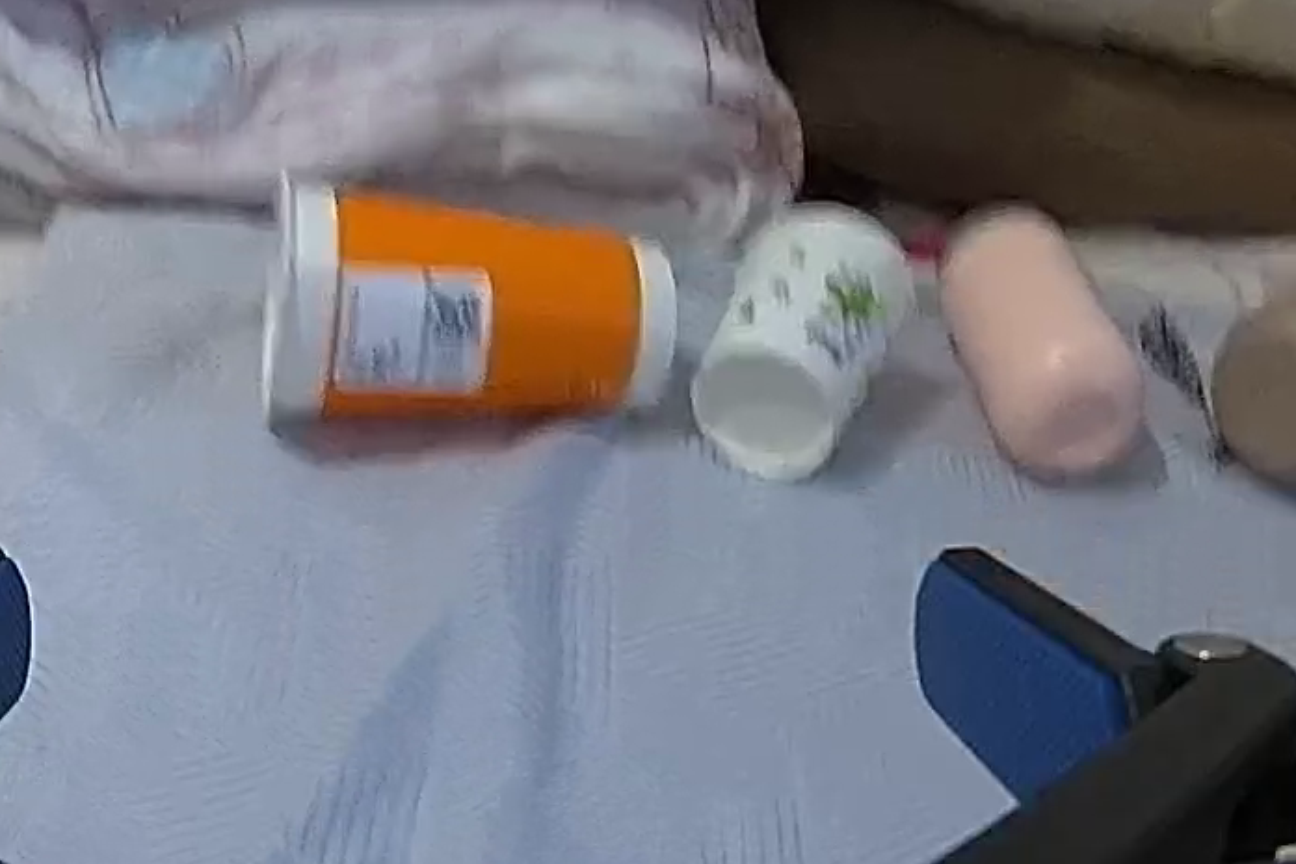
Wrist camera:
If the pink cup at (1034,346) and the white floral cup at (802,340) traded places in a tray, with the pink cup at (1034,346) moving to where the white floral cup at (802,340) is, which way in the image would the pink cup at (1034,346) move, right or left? left
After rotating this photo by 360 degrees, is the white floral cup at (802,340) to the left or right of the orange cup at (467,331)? right
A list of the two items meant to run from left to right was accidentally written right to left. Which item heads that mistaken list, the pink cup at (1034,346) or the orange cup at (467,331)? the pink cup
